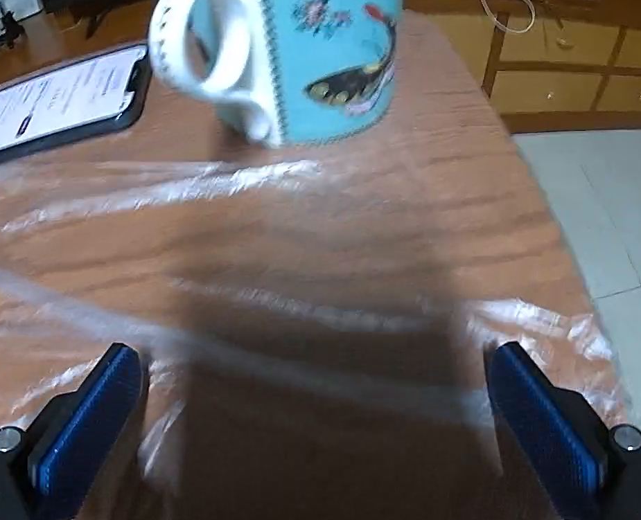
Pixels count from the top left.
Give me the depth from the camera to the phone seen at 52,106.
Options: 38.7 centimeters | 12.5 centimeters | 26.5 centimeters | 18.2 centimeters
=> 18.2 centimeters
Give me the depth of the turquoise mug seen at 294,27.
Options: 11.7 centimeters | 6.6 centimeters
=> 11.7 centimeters
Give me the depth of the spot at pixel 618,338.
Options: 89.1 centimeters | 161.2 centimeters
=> 89.1 centimeters
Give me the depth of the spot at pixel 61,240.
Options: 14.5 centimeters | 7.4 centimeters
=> 14.5 centimeters
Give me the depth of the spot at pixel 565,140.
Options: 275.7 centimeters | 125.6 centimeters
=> 125.6 centimeters
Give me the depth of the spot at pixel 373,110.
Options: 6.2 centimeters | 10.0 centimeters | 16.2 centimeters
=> 16.2 centimeters
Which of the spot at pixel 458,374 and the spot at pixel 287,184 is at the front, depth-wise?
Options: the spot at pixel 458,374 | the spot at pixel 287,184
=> the spot at pixel 458,374
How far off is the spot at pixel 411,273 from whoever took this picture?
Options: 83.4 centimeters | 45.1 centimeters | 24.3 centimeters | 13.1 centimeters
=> 13.1 centimeters
